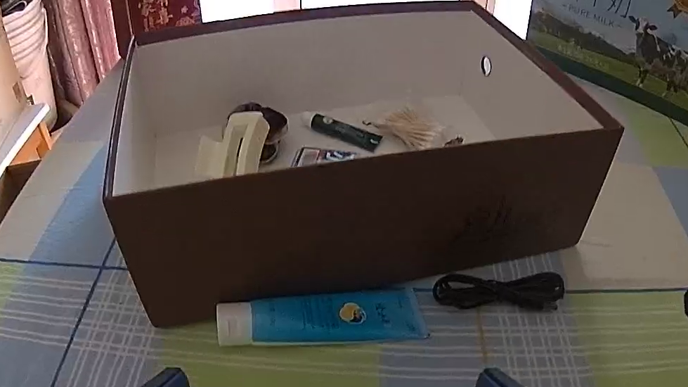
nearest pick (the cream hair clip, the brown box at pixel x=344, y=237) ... the brown box
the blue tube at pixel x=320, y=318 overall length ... 14.2 centimeters
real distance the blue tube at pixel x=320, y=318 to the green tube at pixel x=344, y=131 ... 22.3 centimeters
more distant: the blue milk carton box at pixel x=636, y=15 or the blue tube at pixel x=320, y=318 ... the blue milk carton box
